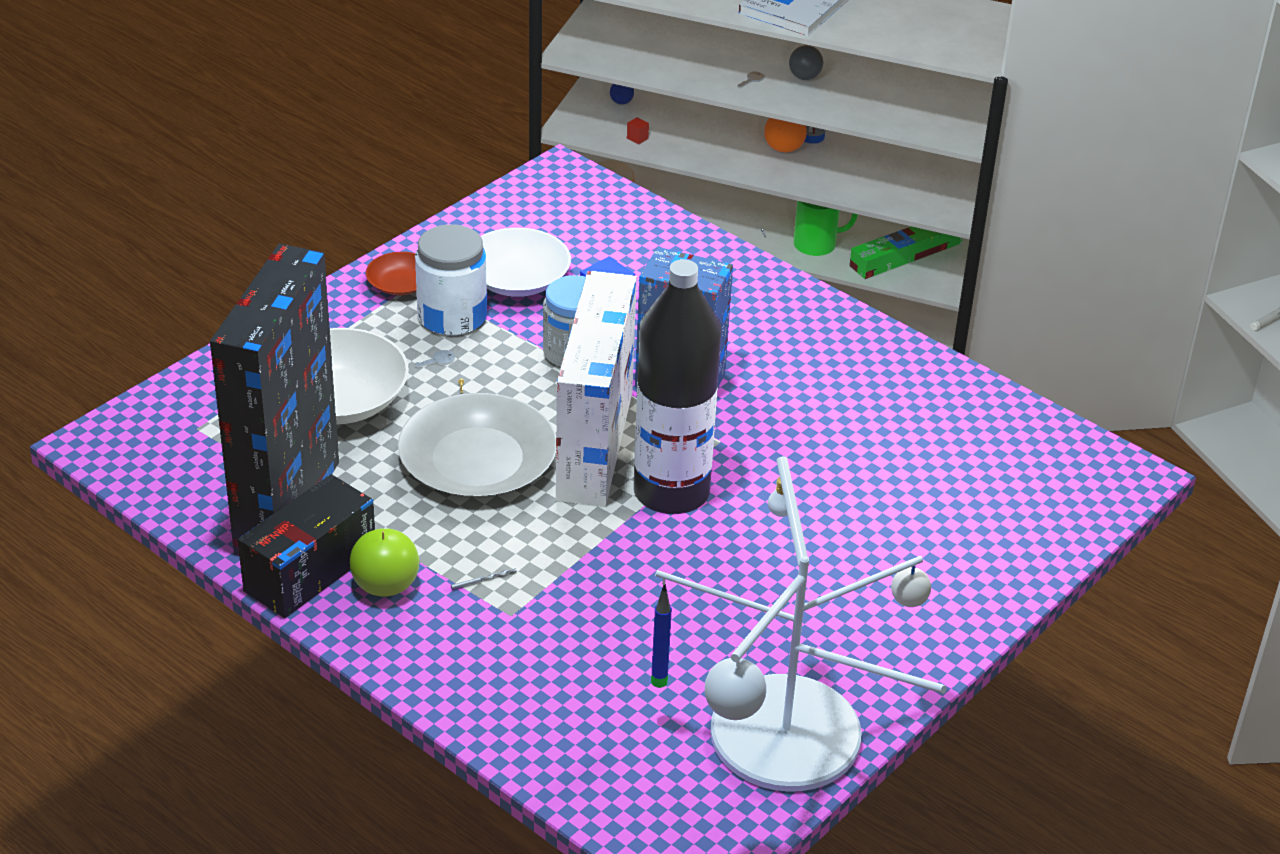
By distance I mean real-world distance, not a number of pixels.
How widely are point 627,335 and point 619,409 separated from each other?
0.279ft

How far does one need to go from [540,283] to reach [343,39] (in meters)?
2.231

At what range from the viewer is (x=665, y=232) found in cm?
296.3

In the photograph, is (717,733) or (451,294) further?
(451,294)

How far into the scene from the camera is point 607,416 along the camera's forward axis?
8.065 ft

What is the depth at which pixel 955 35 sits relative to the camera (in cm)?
355.1

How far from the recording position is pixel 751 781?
7.321 ft

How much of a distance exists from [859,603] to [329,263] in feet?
6.845

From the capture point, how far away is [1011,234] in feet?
12.009

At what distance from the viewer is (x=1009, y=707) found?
11.338ft

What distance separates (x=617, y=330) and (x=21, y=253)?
212.1 cm

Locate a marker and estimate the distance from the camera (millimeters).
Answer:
[661,640], 2215 millimeters

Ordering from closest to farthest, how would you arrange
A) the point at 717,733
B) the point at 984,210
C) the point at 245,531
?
1. the point at 717,733
2. the point at 245,531
3. the point at 984,210

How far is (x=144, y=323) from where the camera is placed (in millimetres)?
4123

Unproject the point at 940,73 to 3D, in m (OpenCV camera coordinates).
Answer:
(0.501, -0.589, 3.744)

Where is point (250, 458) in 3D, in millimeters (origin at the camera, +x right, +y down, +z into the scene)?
(-409, 33, 2362)

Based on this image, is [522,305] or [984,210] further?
[984,210]

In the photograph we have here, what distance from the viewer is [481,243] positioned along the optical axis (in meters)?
2.733
